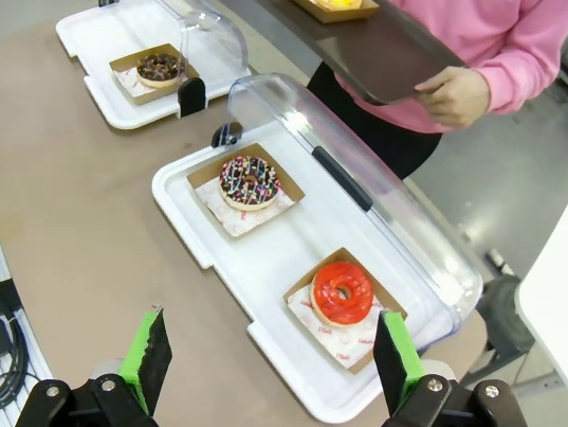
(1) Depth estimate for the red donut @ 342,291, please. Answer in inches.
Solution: About 21 in from the camera.
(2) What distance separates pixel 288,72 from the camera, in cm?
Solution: I'd estimate 232 cm.
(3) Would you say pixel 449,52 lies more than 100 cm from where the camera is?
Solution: no
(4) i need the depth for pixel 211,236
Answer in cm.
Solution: 55 cm.
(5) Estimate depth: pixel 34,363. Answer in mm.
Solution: Roughly 521 mm from the viewpoint.
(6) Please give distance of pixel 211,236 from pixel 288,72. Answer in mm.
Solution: Best guess: 2000 mm.
